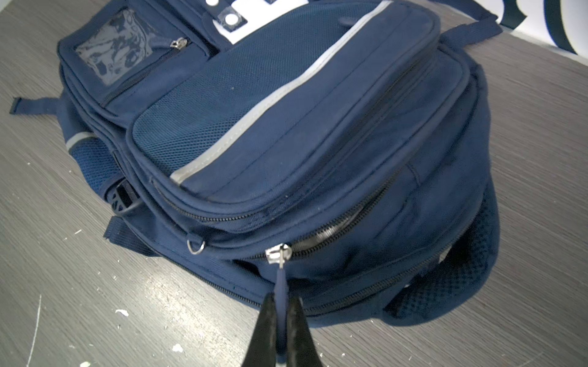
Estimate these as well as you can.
Point (x=275, y=227) lies at roughly 113 mm from the camera.
Point (x=231, y=143) lies at roughly 125 mm from the camera.
Point (x=333, y=138) lies at roughly 115 mm from the camera.
Point (x=301, y=21) lies at roughly 179 mm from the camera.
